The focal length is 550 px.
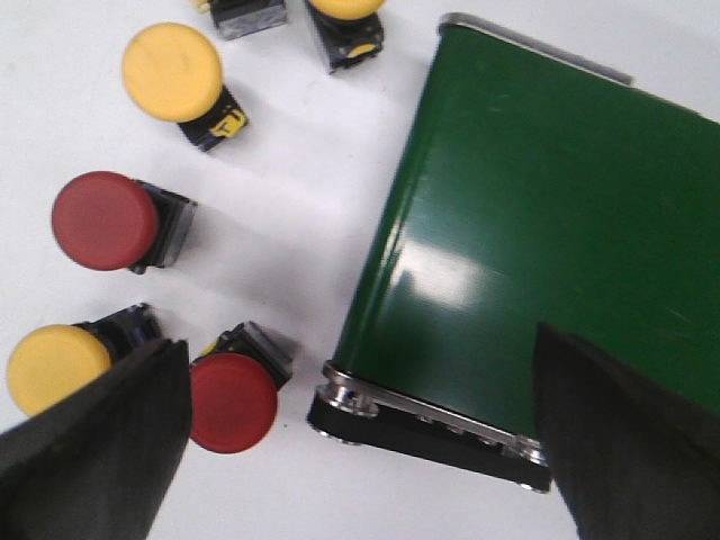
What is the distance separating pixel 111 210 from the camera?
0.211 metres

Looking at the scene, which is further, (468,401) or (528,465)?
(528,465)

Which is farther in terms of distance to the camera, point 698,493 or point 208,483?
point 208,483

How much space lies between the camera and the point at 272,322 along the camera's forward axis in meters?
0.289

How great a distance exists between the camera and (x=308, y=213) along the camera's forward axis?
0.951 feet

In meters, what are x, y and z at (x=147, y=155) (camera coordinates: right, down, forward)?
(-0.110, -0.046, 0.285)

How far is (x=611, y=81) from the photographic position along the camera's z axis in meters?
0.228

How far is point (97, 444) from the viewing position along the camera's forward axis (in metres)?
0.076

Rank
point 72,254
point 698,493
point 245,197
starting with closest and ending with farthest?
1. point 698,493
2. point 72,254
3. point 245,197

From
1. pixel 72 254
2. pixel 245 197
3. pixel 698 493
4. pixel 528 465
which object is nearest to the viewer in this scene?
pixel 698 493

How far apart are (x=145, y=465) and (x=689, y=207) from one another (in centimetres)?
22.7

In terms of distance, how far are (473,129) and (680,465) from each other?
0.172m

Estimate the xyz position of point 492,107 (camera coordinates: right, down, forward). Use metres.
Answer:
(0.053, -0.056, 0.225)

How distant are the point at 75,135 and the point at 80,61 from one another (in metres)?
0.038

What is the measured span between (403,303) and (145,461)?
14.2cm

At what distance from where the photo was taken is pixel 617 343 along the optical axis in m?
0.229

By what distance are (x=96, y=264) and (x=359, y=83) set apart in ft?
0.520

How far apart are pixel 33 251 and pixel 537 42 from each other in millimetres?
259

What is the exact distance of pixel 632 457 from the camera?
0.080 metres

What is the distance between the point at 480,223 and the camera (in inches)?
8.87

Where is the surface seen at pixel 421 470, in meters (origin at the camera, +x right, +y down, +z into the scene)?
(0.032, 0.121, 0.296)

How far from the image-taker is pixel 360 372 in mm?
222

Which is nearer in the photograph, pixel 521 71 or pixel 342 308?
pixel 521 71
